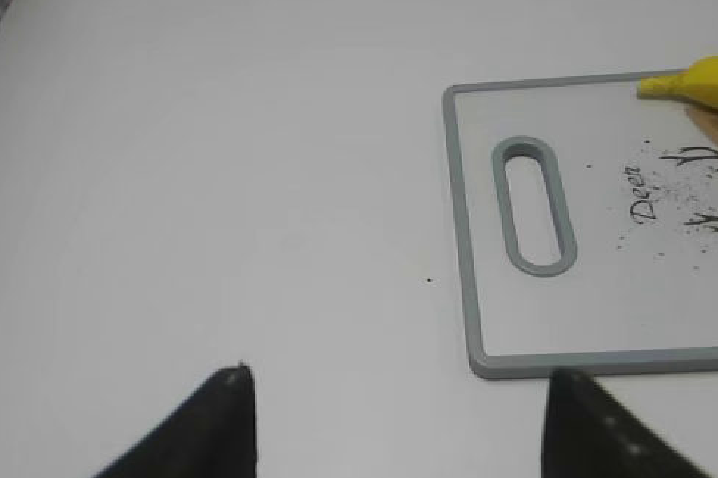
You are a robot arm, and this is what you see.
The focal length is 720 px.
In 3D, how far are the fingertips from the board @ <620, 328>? 29.1 centimeters in a straight line.
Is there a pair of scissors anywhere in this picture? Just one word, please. No
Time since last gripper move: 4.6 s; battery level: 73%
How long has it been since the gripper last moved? The gripper last moved 4.6 s ago.
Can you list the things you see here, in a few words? White surface, grey-edged board, yellow object, dark gripper fingers
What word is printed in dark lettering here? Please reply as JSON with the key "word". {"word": "Deer"}
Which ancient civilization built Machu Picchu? The Inca
